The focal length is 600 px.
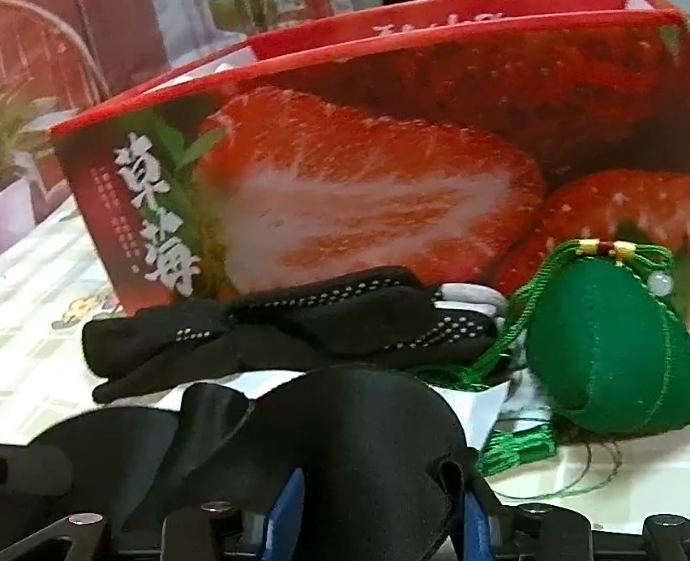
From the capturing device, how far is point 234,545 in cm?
9.0

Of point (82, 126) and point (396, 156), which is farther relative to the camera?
point (82, 126)

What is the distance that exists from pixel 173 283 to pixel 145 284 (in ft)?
0.07

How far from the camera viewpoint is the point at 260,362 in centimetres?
25.9

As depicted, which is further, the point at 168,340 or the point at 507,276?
the point at 168,340

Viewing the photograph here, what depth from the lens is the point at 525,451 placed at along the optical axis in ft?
0.61

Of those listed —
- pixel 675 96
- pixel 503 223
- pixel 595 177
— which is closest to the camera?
pixel 675 96

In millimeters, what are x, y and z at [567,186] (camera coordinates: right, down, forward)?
(82, -36, 212)

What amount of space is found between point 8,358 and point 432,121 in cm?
31.9

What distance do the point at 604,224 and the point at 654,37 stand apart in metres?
0.07

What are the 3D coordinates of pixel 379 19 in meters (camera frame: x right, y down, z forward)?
(0.024, -0.195, 0.422)

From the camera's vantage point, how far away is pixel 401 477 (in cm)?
12.7

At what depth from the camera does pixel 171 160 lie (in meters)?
0.27

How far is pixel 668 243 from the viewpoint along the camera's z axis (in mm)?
207

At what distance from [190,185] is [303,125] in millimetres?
70

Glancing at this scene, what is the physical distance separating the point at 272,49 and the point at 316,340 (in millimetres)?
312

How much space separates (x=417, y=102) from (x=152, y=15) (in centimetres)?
69.2

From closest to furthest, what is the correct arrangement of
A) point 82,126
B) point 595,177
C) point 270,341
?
point 595,177
point 270,341
point 82,126

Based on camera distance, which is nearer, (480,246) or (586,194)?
(586,194)

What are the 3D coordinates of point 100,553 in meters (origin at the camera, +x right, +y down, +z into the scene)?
(-0.037, 0.039, 0.078)

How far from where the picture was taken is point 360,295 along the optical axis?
8.62 inches

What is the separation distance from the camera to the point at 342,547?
12.0 cm

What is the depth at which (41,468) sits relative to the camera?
0.646 ft
